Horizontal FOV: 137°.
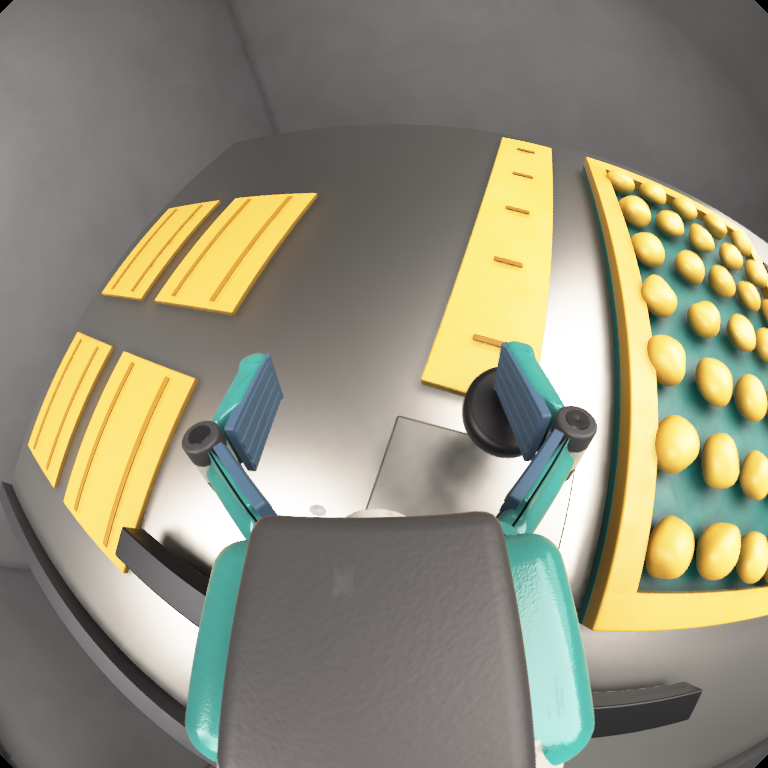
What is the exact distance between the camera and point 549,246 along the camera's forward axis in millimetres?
294

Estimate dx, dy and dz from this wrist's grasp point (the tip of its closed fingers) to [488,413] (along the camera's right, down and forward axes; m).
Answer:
(0.046, 0.020, 0.002)

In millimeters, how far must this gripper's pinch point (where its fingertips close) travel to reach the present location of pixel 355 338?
154

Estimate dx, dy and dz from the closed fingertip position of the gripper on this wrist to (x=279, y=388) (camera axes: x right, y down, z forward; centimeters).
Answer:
(-4.8, 0.9, 0.3)

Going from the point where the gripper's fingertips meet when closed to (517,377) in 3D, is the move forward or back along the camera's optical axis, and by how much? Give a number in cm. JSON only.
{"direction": "back", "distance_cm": 2.5}

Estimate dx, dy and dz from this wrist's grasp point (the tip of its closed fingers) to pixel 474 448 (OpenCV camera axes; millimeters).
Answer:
(53, 45, 50)

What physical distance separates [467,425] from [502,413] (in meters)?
0.017

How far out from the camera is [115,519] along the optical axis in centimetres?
22.7

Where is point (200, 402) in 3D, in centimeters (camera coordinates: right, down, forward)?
(-17.9, 1.8, 27.9)

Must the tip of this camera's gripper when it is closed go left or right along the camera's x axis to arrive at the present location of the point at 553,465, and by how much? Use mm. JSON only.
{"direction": "right", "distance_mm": 46}

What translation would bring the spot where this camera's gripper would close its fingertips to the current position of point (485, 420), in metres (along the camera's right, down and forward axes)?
(0.044, 0.023, 0.000)

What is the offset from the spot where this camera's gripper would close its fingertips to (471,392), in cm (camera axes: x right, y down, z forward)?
(3.9, 1.0, 0.7)

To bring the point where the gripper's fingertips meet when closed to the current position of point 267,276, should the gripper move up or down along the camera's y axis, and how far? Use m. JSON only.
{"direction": "up", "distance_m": 0.116}

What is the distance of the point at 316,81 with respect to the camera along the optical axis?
1389 mm

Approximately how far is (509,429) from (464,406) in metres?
0.023

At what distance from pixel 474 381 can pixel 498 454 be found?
36 mm

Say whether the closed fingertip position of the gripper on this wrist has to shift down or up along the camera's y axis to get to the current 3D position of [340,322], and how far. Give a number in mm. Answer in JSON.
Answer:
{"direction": "up", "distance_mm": 51}

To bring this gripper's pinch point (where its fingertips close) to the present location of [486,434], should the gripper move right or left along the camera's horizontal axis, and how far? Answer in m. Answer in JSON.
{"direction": "right", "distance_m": 0.044}

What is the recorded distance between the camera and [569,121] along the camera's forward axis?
1.184m

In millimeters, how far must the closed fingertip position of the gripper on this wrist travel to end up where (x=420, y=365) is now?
132
